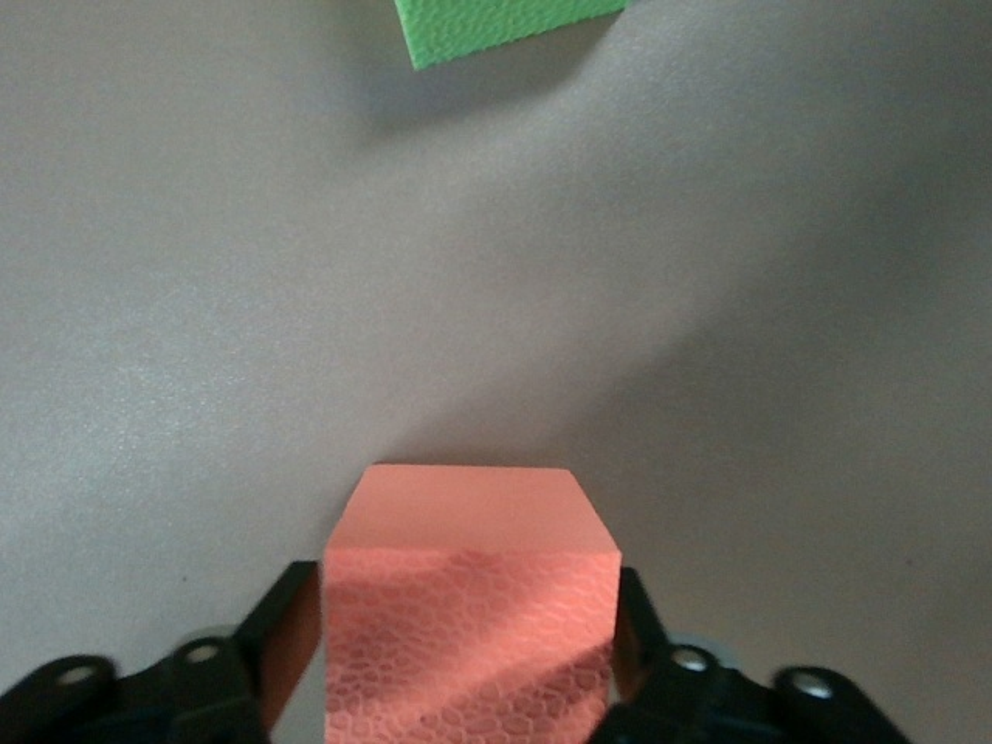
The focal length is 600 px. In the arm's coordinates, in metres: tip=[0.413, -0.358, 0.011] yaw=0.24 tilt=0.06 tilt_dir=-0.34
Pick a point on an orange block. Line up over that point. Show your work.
Orange block: at (465, 605)
Going straight down, the gripper lands at: (463, 605)
Error right in the picture ≈ 0.002 m
Error up in the picture ≈ 0.023 m
Picture right, in the arm's axes = (cos(yaw), sin(yaw)) = (cos(0.24), sin(0.24)) = (0.971, 0.238)
Picture up, in the arm's axes = (-sin(yaw), cos(yaw)) = (-0.238, 0.971)
Move = error right × picture right + error up × picture up = 0.002 × (0.971, 0.238) + 0.023 × (-0.238, 0.971) = (-0.004, 0.023) m
New position = tip + move = (0.413, -0.358) + (-0.004, 0.023) = (0.409, -0.335) m
Distance to move = √((-0.004)² + 0.023²) = 0.023 m
Already lined up (within 0.02 m)? 0.023 ≥ 0.02, so no
